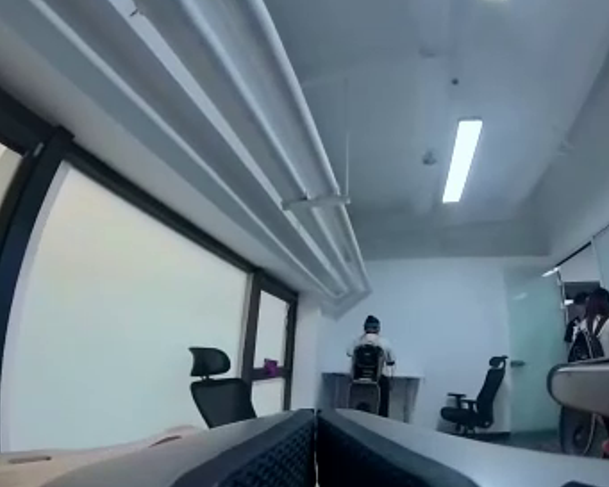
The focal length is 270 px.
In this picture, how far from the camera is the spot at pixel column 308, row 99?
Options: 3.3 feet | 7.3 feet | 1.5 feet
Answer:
7.3 feet
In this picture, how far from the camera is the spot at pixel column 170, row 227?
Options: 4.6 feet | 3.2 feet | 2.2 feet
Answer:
4.6 feet
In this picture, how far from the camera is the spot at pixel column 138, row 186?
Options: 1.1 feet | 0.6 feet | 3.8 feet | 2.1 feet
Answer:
3.8 feet
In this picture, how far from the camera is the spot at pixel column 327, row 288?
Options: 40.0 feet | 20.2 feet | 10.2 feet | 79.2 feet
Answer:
10.2 feet
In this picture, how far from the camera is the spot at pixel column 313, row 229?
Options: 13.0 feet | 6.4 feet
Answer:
6.4 feet
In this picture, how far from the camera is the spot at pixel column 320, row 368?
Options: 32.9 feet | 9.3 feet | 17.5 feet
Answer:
9.3 feet
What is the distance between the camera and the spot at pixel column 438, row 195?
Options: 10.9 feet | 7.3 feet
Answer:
10.9 feet
